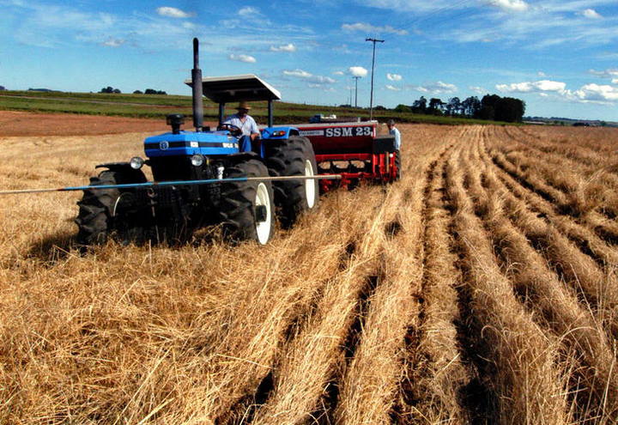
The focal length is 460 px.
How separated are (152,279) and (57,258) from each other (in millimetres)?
1607

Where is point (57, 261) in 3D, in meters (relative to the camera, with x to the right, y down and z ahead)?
(-2.30, 0.45, 4.17)

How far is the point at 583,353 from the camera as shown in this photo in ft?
8.70

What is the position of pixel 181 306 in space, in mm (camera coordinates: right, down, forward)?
(-870, 644, 3115)

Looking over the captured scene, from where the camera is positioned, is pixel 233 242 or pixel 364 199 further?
pixel 364 199

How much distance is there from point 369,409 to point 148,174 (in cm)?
1071

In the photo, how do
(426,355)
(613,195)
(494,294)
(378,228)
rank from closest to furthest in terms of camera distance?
(426,355)
(494,294)
(378,228)
(613,195)

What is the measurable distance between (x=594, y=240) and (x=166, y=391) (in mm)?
4815

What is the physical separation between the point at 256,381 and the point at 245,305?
695 mm

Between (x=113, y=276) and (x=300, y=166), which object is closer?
(x=113, y=276)

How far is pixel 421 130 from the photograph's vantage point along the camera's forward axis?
38.7m

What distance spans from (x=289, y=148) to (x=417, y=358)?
12.1ft

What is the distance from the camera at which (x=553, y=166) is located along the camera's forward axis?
1037 cm

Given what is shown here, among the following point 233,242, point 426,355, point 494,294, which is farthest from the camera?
point 233,242

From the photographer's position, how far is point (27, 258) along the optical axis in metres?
4.47

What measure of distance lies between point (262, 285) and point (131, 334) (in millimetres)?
973

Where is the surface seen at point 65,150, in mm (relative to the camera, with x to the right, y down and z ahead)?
(-10312, -2619, 19344)

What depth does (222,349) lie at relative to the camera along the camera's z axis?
262cm

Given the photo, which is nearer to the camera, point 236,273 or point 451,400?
point 451,400

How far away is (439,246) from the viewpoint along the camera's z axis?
16.5ft

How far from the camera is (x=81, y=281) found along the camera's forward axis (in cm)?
348

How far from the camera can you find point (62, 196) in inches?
323

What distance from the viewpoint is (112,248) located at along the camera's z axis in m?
4.32
